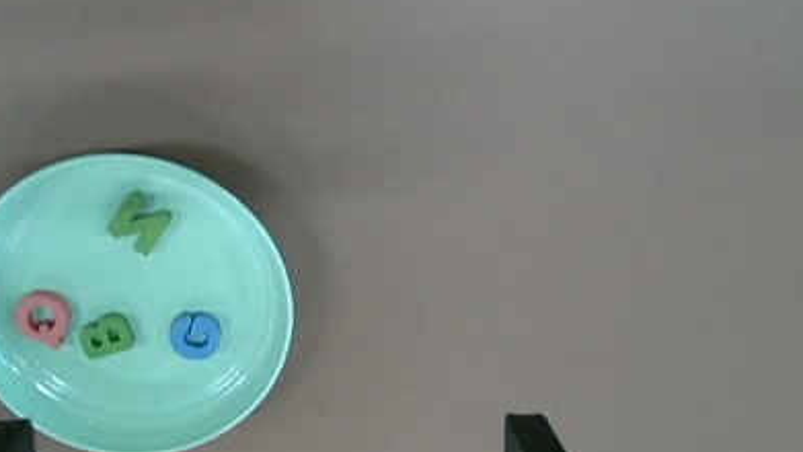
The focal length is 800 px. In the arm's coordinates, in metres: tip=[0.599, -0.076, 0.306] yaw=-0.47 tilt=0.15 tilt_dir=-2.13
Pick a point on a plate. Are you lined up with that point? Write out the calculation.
Plate: at (142, 399)
Going straight down, the gripper lands at: (304, 105)
Offset right in the picture ≈ -0.108 m
Offset up in the picture ≈ -0.189 m
Picture right, in the arm's axes = (cos(yaw), sin(yaw)) = (cos(-0.47), sin(-0.47)) = (0.892, -0.453)
Picture up, in the arm's axes = (-sin(yaw), cos(yaw)) = (0.453, 0.892)
Move = offset right × picture right + offset up × picture up = -0.108 × (0.892, -0.453) + (-0.189) × (0.453, 0.892) = (-0.182, -0.120) m
Target = tip + move = (0.599, -0.076) + (-0.182, -0.120) = (0.417, -0.196) m
Distance to move = √((-0.182)² + (-0.120)²) = 0.218 m
Lined up (within 0.02 m)? 0.218 ≥ 0.02, so no
